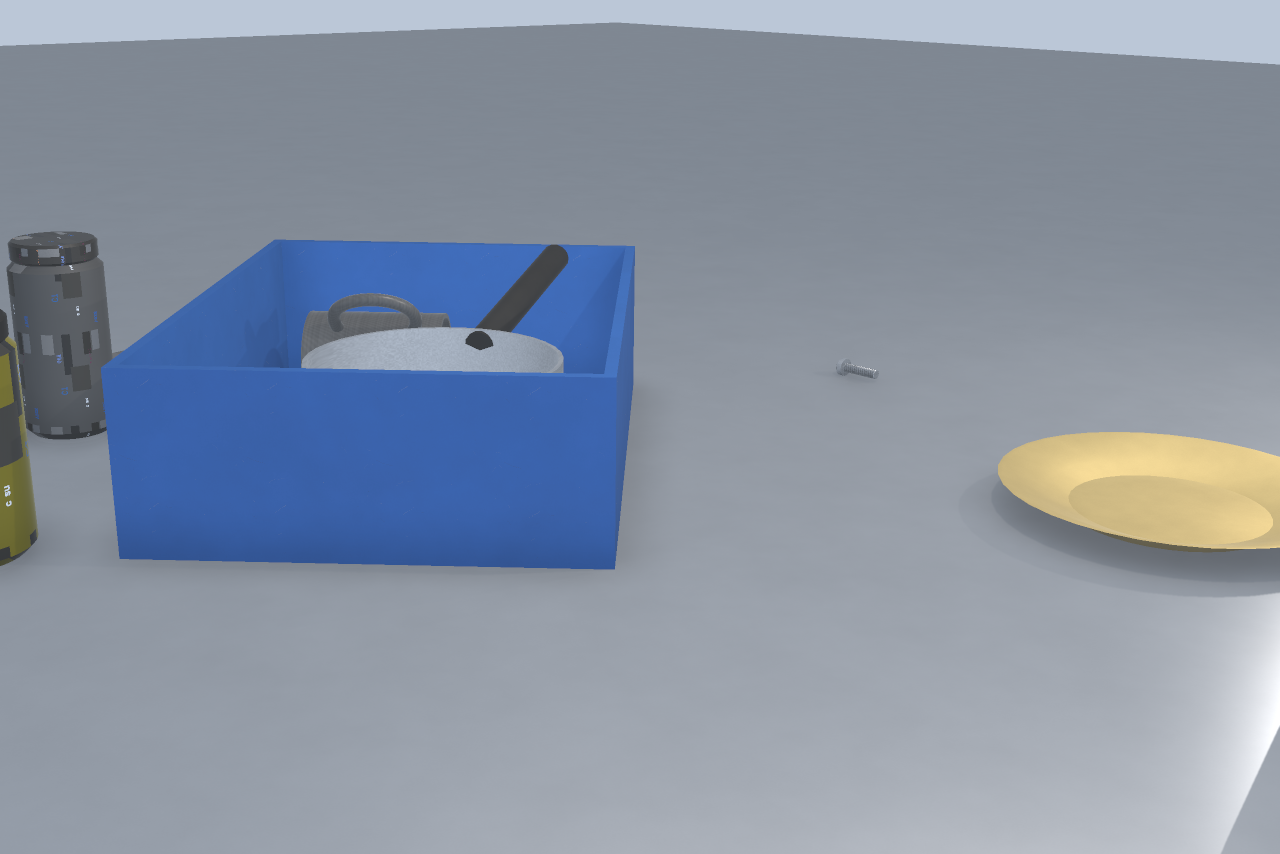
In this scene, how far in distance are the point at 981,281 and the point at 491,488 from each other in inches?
37.91

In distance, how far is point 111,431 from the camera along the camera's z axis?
0.894m

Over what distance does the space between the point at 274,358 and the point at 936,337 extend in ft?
2.058

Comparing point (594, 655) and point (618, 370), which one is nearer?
point (594, 655)

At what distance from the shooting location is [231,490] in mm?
903

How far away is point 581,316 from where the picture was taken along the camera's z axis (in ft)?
4.164

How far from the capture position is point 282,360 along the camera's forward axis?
1.267 meters

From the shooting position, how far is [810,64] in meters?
4.774

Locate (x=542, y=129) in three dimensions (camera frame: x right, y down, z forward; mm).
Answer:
(-195, -595, 3036)

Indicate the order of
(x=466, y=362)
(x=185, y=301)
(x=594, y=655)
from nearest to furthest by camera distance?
(x=594, y=655) < (x=466, y=362) < (x=185, y=301)

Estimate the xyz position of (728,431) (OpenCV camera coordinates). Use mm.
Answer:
(68, 3, 1175)

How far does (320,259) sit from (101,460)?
10.42 inches

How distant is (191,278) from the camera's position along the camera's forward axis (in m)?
1.673

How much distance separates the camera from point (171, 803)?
66.1 cm

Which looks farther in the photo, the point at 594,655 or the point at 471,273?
the point at 471,273

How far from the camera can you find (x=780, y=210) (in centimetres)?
215.2

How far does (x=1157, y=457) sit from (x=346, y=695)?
0.628 metres
